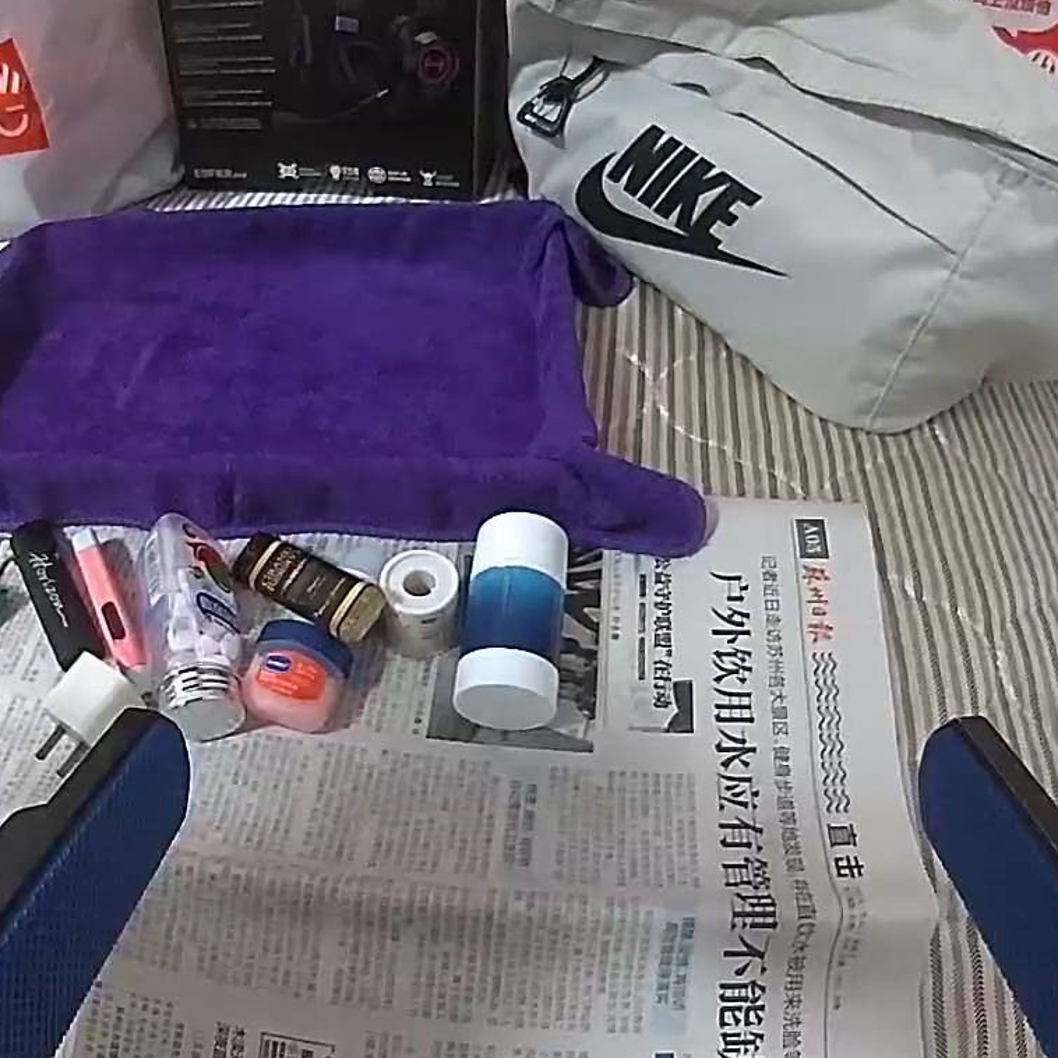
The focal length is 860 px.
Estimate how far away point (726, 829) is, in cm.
27.1
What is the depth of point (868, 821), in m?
0.27
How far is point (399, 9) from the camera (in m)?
0.45
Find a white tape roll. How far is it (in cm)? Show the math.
Location: (416, 578)
Endpoints: (419, 550), (419, 656)
Apparent span = 656 - 550 = 106 px
Real span ≈ 3.9 cm
Depth = focal length * real span / apparent span = 860 * 3.9 / 106 = 31.6 cm
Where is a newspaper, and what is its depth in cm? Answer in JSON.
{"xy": [455, 1032], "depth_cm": 21.9}
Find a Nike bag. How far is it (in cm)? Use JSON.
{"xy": [820, 155], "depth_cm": 35.9}
